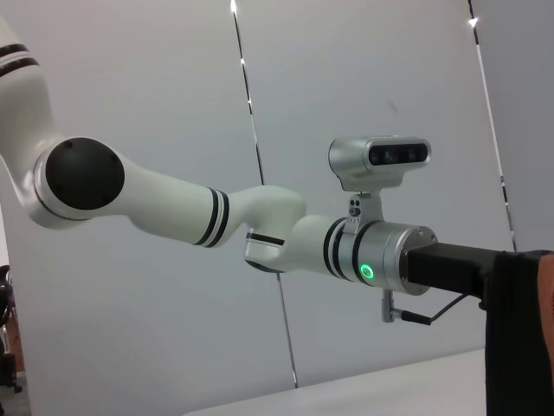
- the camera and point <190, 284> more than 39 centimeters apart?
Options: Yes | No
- Yes
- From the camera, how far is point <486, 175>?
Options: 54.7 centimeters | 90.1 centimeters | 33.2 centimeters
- 90.1 centimeters
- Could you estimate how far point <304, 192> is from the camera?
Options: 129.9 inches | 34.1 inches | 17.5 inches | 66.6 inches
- 34.1 inches
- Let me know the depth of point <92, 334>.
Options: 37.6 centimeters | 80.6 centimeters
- 80.6 centimeters
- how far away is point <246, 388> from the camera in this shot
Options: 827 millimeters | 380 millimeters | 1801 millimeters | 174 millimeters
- 827 millimeters
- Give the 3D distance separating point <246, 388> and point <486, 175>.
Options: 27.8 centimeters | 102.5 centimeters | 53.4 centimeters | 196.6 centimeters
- 53.4 centimeters
